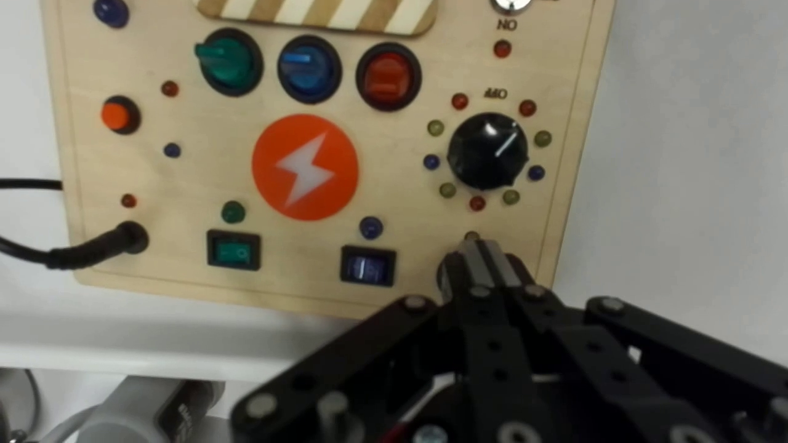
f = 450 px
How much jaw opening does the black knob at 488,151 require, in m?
That'd be about 0.026 metres.
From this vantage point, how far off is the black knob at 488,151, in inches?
6.0 inches, roughly.
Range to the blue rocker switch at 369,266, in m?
Maybe 0.175 metres.
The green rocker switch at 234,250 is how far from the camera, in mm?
About 177 millimetres from the camera.
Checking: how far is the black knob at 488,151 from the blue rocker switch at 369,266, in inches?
Somewhere around 2.5 inches.
